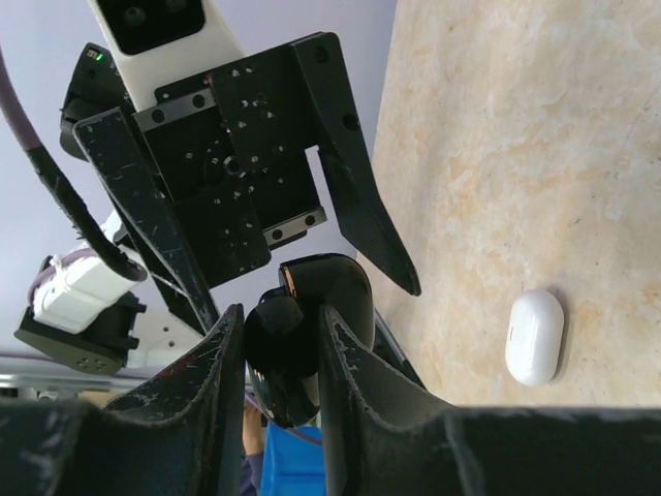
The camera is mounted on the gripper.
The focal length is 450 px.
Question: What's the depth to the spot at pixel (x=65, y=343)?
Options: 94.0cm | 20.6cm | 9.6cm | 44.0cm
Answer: 44.0cm

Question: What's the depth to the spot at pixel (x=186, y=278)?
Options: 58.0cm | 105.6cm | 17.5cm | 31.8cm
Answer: 17.5cm

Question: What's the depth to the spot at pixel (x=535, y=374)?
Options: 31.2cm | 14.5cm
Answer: 31.2cm

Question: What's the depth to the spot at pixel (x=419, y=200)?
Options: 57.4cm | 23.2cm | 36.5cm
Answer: 57.4cm

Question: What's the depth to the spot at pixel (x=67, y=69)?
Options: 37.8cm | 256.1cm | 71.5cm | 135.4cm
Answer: 71.5cm

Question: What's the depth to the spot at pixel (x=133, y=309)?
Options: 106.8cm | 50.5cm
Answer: 50.5cm

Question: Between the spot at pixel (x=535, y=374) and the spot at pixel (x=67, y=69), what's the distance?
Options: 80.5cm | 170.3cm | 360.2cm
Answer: 80.5cm

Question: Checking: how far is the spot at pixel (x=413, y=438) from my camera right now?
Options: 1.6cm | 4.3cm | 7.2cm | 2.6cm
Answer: 4.3cm

